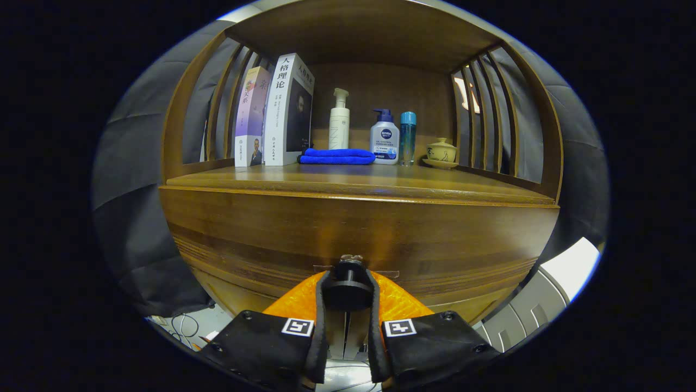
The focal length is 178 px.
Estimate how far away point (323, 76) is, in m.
0.387
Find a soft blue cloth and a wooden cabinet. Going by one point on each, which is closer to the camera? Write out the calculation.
Soft blue cloth: pixel (338, 159), depth ≈ 30.1 cm
Wooden cabinet: pixel (359, 228), depth ≈ 13.5 cm
Compare the depths: 13.5 < 30.1
Closer: wooden cabinet
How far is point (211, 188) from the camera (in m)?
0.138
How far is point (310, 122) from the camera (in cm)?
38.6
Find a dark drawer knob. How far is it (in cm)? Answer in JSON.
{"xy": [348, 288], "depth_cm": 10.8}
